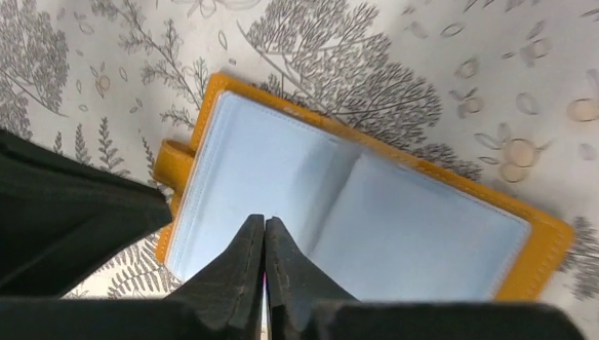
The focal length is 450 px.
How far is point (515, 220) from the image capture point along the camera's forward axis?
0.164 m

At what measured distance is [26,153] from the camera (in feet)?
0.538

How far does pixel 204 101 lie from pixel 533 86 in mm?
137

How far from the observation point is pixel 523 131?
0.168 m

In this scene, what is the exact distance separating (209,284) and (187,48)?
15.6cm

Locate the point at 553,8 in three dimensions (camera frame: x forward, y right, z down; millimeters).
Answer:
(161, 88, -56)

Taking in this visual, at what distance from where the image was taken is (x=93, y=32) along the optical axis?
23.3cm

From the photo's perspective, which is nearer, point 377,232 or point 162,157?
point 377,232

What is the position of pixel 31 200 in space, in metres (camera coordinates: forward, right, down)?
(0.155, -0.099, 0.011)

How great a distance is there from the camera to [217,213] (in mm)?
204

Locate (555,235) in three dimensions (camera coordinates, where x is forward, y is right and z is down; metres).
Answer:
(0.164, 0.091, 0.023)

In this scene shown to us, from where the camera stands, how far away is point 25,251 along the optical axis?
163mm

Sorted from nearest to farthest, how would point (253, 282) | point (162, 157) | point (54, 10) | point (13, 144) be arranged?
point (253, 282)
point (13, 144)
point (162, 157)
point (54, 10)

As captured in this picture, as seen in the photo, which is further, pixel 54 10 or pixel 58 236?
pixel 54 10

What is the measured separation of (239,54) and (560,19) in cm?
12.6

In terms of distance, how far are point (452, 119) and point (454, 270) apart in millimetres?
58

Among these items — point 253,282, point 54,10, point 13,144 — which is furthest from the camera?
point 54,10

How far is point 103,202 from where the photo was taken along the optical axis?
6.90 inches

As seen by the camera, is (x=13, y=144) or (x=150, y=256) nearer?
(x=13, y=144)

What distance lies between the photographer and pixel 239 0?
20.1 cm

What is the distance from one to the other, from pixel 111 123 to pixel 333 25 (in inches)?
5.18

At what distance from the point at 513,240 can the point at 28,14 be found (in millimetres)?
277

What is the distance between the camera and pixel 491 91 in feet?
0.558
